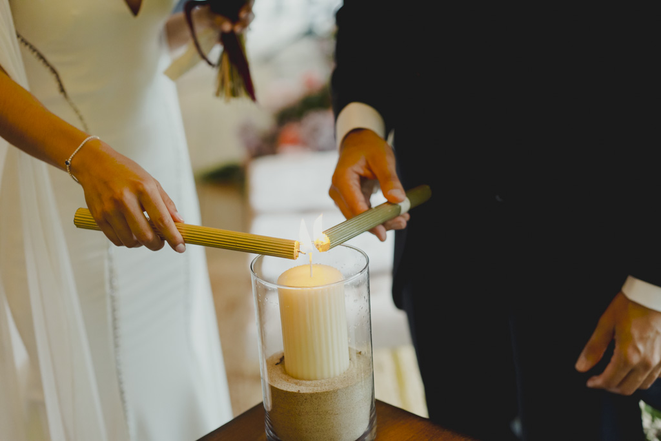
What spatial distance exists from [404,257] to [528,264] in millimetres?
258

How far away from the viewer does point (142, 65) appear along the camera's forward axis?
1100 millimetres

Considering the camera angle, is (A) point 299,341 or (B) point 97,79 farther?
(B) point 97,79

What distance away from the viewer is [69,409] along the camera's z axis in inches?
38.6

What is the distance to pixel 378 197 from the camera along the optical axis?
3020mm

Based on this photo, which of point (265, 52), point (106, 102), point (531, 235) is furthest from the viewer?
point (265, 52)

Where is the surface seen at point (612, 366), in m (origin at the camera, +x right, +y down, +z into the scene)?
(0.42, 0.22, 0.77)

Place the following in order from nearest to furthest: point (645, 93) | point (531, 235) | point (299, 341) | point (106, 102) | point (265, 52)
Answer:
point (299, 341)
point (645, 93)
point (531, 235)
point (106, 102)
point (265, 52)

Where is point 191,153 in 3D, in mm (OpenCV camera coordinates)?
(-958, -462, 3535)

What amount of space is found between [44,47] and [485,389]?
3.70 feet

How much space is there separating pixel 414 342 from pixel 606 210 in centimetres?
51

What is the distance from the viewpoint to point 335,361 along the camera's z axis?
0.58 metres

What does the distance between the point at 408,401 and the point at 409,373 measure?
0.67 ft

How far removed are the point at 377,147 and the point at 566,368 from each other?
0.52 metres

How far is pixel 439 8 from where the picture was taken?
36.4 inches

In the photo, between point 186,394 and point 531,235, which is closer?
point 531,235

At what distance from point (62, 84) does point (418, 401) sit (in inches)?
63.7

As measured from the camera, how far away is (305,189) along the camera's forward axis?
11.8 feet

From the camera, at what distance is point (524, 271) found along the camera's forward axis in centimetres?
93

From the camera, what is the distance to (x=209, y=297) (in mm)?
1344

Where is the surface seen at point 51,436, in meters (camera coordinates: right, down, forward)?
(-0.52, 0.40, 0.96)

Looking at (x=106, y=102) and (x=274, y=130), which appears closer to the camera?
(x=106, y=102)

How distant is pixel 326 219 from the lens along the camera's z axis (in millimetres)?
3375
